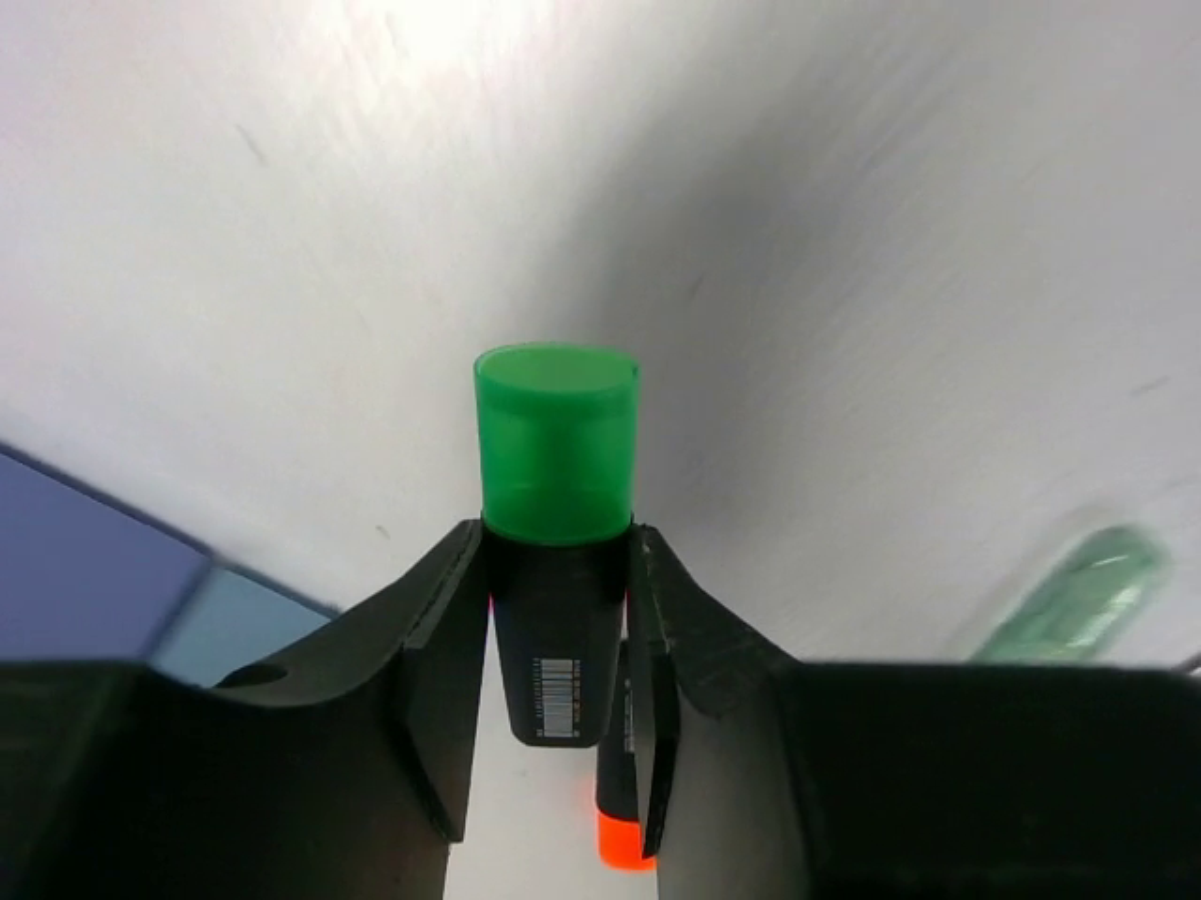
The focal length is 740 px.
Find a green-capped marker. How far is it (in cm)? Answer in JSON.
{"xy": [556, 402], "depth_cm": 11.9}
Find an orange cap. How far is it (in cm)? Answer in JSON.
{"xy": [620, 839], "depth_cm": 26.6}
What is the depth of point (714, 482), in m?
0.203
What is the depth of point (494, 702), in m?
0.252
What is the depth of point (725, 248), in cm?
16.9
